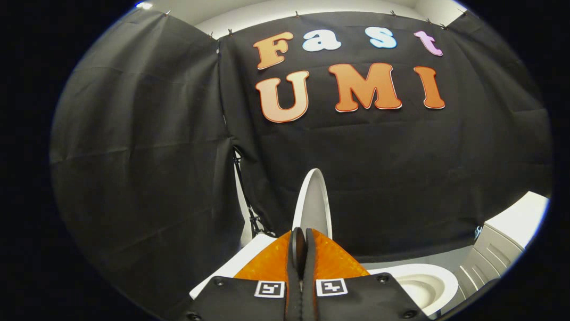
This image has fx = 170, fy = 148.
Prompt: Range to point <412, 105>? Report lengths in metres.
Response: 0.677 metres

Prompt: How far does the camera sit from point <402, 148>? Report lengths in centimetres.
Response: 74.4 centimetres

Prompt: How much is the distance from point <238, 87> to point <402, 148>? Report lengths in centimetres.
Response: 108.0 centimetres

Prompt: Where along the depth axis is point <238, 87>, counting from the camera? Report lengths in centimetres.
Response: 101.4 centimetres

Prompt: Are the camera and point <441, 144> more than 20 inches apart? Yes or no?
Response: yes

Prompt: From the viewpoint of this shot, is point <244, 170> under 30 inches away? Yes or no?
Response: no

